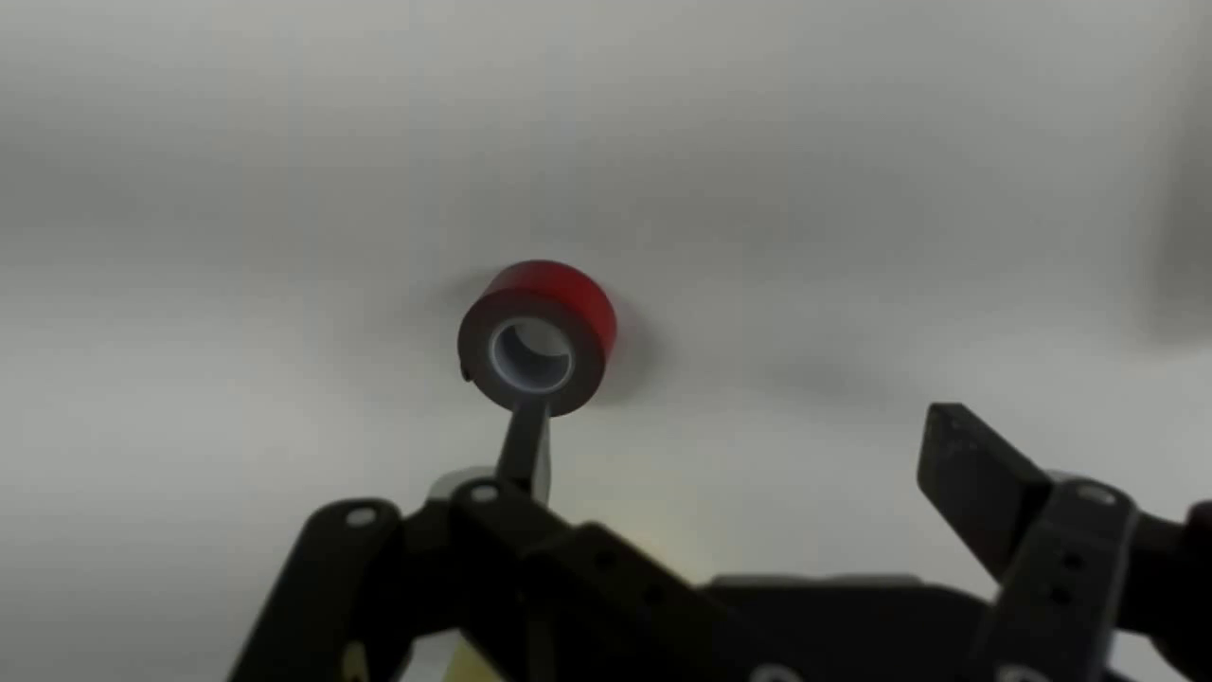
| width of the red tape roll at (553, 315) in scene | 5.1 cm |
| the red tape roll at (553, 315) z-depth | 23.3 cm |
